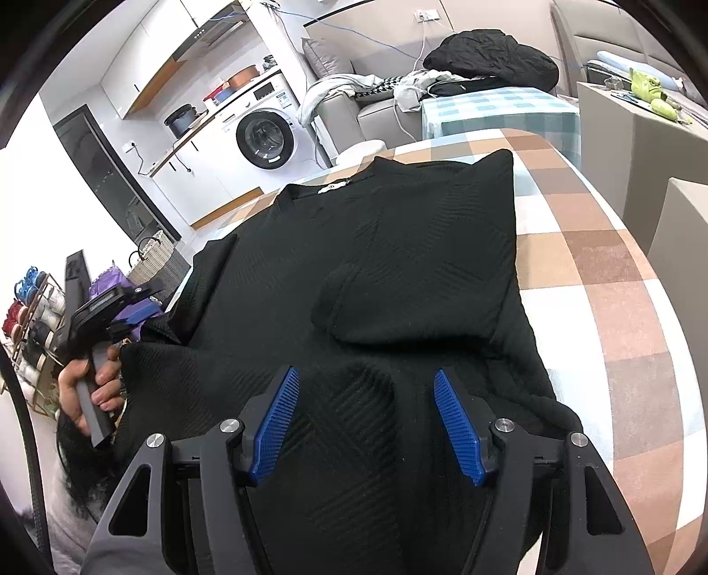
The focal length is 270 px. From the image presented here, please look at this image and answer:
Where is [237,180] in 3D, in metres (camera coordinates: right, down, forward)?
(-1.236, -1.247, 2.238)

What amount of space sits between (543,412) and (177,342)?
0.431 m

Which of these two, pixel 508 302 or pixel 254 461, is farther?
pixel 508 302

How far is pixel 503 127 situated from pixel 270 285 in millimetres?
998

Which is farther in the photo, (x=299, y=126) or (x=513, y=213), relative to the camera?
(x=299, y=126)

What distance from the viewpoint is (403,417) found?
0.135 meters

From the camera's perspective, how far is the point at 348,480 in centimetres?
13.5

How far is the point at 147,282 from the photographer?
129.8 cm

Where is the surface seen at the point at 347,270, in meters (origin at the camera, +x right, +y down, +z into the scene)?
(-0.014, -0.034, 0.245)

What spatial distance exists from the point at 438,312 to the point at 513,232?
4.19 inches

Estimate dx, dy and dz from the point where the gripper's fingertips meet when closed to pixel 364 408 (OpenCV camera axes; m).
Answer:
(0.000, 0.025, 0.025)

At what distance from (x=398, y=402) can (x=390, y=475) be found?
0.141 ft

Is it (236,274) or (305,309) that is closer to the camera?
(305,309)

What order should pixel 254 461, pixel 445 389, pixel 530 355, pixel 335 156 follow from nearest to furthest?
pixel 254 461 < pixel 445 389 < pixel 530 355 < pixel 335 156

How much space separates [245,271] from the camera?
1.153ft

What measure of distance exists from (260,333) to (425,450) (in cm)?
19.8

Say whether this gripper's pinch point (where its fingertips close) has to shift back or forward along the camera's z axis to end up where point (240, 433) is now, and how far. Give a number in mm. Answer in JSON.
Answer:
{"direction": "back", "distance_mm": 59}

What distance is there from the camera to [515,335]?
146 mm

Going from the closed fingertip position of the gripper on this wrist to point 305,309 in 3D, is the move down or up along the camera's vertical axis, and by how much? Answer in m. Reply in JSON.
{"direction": "up", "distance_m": 0.034}

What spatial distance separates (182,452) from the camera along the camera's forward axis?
62 mm

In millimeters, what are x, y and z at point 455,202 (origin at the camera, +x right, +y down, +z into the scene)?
(95, -108, 254)

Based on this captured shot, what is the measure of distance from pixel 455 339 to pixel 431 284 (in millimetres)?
58

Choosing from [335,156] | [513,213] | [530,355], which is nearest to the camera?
[530,355]

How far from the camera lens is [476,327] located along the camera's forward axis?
159 mm

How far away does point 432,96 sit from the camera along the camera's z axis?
114.2 cm

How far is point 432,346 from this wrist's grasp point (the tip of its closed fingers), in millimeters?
64

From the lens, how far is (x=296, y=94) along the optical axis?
1.541 metres
